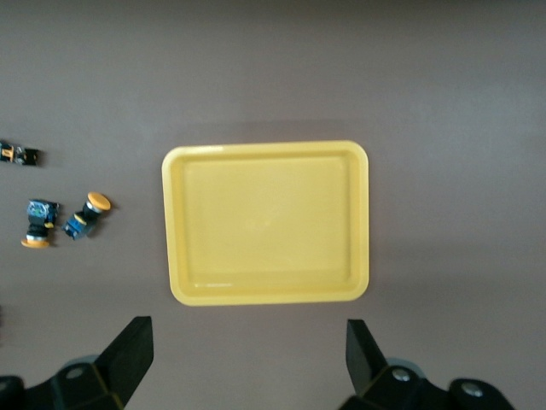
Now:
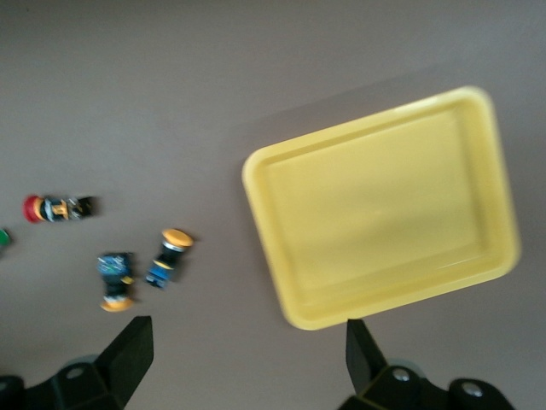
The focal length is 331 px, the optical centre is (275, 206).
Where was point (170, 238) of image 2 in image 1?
[91, 200]
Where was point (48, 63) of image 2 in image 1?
[33, 35]
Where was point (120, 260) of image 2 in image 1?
[47, 207]
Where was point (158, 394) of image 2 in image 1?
[49, 330]
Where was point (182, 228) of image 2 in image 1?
[106, 194]
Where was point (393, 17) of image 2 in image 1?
[312, 74]
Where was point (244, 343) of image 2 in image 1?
[133, 304]
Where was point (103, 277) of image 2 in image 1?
[29, 217]
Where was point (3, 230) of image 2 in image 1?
out of view
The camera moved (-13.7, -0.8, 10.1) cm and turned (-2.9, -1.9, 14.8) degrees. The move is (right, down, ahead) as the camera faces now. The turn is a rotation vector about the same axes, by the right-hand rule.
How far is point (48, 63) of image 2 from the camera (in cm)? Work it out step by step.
Match in image 1: (33, 35)
Lens distortion: small
With the camera's turn undone = (33, 35) rotated by (2.9, 1.9, -14.8) degrees = (7, 85)
Shift in x = 7 - 48 = -41 px
Pixels from centre = 7 - 275 = -268 px
Depth = (focal length * move right - pixels from centre * move ahead) / shift = (331 * (-13.7) - (-268) * 10.1) / (-41) = (-4534.7 - (-2706.8)) / (-41) = -1827.9 / (-41) = 44.6 cm
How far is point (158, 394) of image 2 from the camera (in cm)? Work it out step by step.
Match in image 1: (49, 330)
Lens distortion: small
With the camera's turn undone = (49, 330) rotated by (2.9, 1.9, -14.8) degrees = (104, 359)
Shift in x = 104 - 158 = -54 px
Pixels from centre = 104 - 275 = -171 px
Depth = (focal length * move right - pixels from centre * move ahead) / shift = (331 * (-13.7) - (-171) * 10.1) / (-54) = (-4534.7 - (-1727.1)) / (-54) = -2807.6 / (-54) = 52.0 cm
